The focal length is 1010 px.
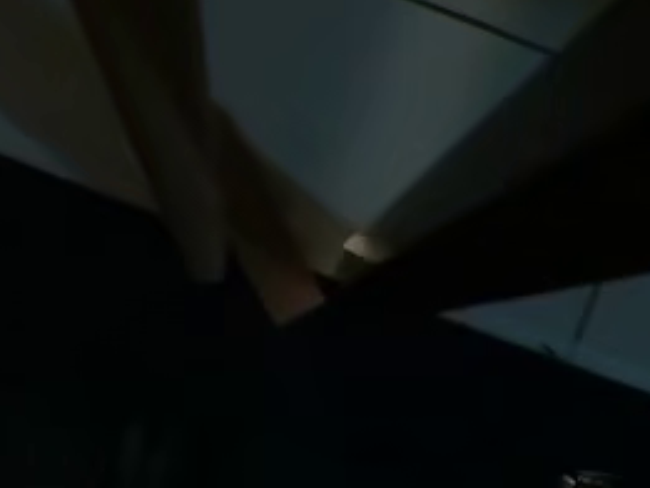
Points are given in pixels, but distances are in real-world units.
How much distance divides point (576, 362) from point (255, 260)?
8.94 inches

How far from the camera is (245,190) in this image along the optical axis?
0.689 metres

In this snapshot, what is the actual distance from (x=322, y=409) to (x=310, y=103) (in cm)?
20.6

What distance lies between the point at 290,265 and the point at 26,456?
219mm

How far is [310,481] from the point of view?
671mm

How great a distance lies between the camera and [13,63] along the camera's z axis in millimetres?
678

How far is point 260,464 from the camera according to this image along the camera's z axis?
0.668 meters

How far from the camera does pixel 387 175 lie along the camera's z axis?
70.7cm

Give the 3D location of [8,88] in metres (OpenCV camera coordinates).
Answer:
(-0.214, -0.104, 0.675)

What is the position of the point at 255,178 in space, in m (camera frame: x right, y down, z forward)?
(-0.050, -0.043, 0.691)

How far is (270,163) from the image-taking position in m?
0.693

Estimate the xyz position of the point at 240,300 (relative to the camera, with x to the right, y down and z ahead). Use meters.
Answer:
(-0.059, 0.039, 0.682)

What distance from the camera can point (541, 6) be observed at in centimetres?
73.9

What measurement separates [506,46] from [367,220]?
0.153m

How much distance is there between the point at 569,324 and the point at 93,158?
339 mm

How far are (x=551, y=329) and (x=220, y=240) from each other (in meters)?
0.235

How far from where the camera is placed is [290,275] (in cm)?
68.6

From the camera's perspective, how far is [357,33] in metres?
0.714
